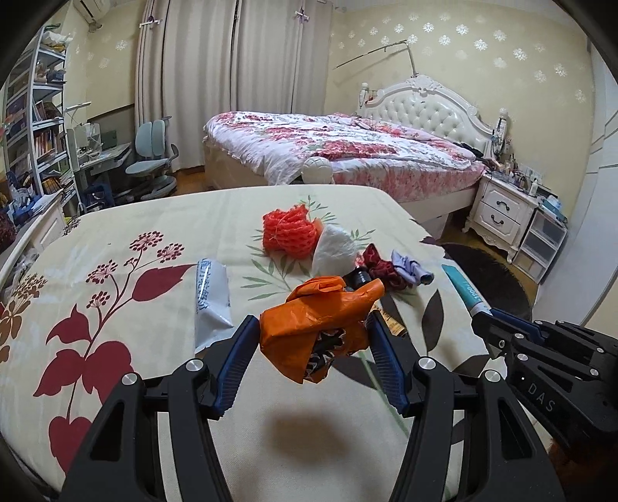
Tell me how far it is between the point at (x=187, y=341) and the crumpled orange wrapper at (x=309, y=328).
13.5 centimetres

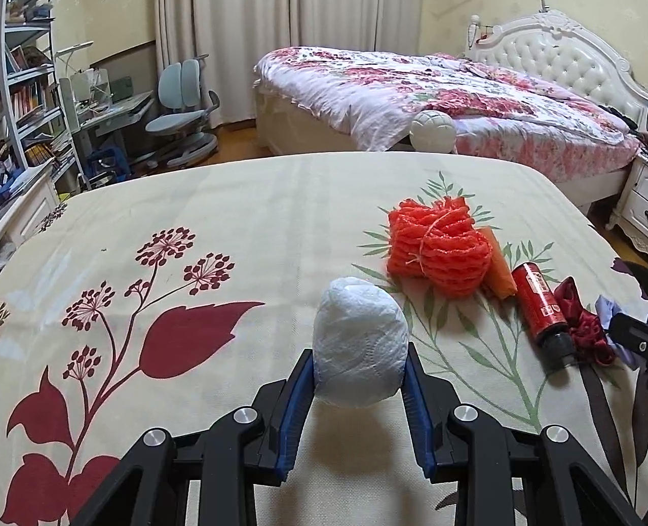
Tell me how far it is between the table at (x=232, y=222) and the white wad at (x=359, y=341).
19.7 centimetres

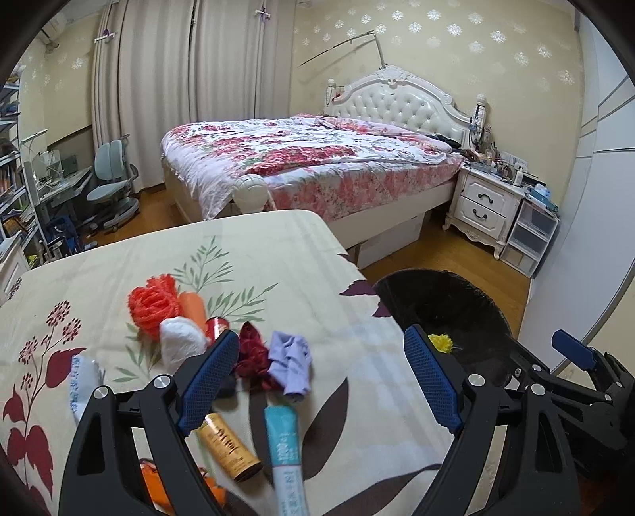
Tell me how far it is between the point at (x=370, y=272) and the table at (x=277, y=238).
101.4 centimetres

